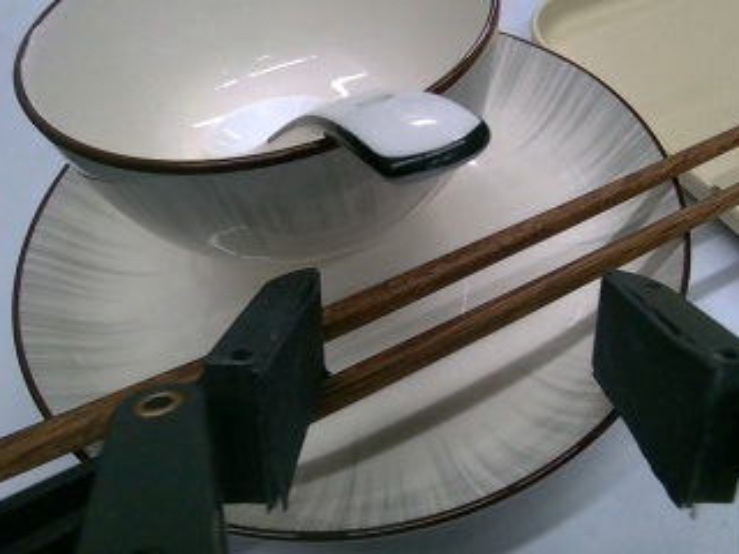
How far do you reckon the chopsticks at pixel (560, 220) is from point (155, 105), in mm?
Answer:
117
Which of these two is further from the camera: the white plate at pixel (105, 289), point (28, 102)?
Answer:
white plate at pixel (105, 289)
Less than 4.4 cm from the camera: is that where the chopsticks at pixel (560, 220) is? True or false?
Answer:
false
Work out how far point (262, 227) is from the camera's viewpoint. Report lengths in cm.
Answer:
10.7
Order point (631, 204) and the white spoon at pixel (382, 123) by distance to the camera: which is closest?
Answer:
white spoon at pixel (382, 123)
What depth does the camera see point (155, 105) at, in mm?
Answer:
149
